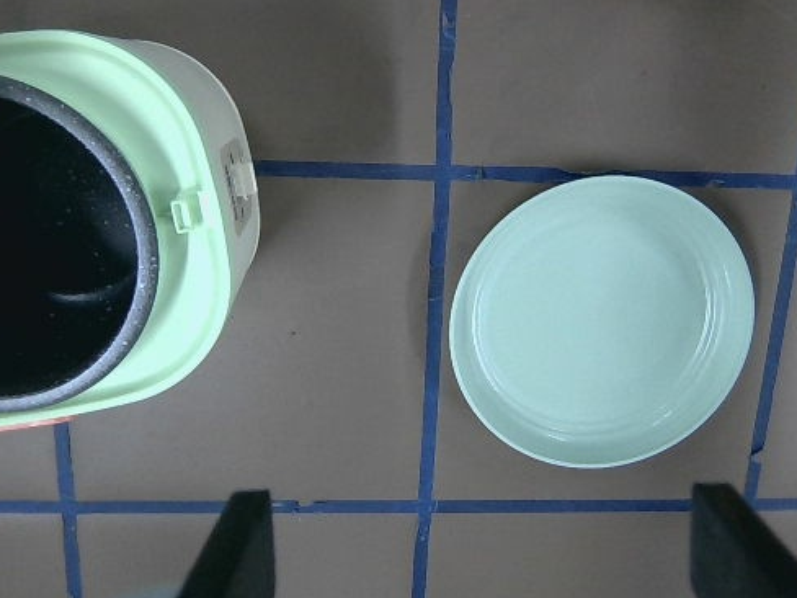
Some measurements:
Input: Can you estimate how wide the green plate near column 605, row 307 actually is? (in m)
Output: 0.204 m
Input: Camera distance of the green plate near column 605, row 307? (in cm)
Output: 50.5 cm
